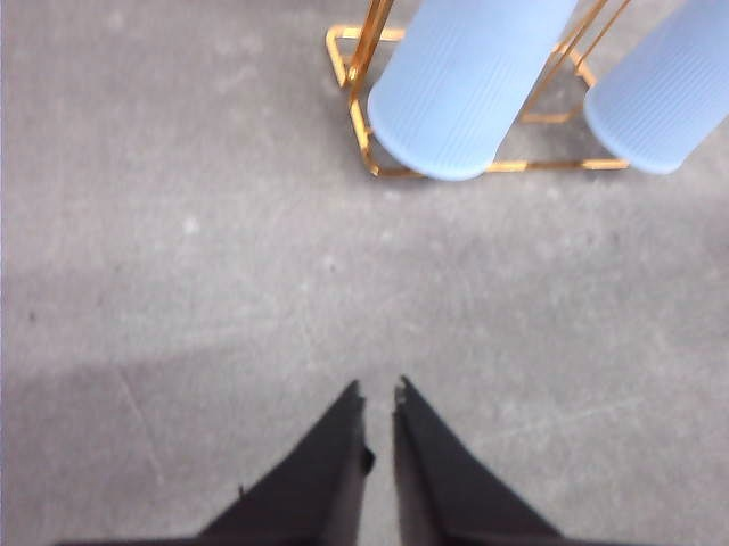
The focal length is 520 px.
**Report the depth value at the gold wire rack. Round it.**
35 cm

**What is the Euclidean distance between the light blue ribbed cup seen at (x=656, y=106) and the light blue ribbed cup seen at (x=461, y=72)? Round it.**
16 cm

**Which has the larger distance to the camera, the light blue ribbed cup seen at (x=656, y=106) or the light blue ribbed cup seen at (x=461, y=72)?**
the light blue ribbed cup seen at (x=656, y=106)

